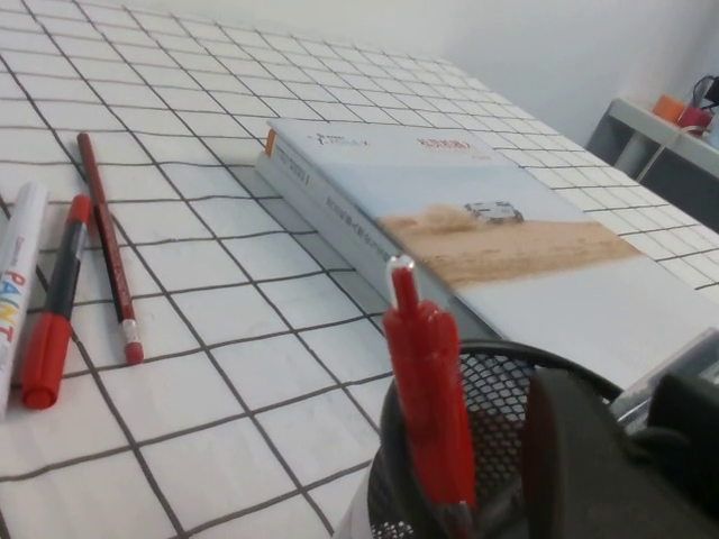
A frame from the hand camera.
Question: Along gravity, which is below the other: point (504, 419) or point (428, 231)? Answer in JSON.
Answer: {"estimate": "point (428, 231)"}

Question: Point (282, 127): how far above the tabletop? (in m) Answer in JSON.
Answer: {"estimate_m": 0.035}

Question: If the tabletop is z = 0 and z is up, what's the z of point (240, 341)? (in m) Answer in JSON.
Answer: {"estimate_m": 0.000}

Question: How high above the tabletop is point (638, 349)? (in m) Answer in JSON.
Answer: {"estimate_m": 0.034}

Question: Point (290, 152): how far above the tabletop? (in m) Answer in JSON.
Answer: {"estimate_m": 0.028}

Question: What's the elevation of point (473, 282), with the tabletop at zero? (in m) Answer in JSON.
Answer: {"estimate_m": 0.035}

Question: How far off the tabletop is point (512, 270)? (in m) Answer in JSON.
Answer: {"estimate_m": 0.035}

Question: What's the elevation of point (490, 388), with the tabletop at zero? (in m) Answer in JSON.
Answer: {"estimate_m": 0.088}

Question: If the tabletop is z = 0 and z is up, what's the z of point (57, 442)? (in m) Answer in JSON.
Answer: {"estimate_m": 0.000}

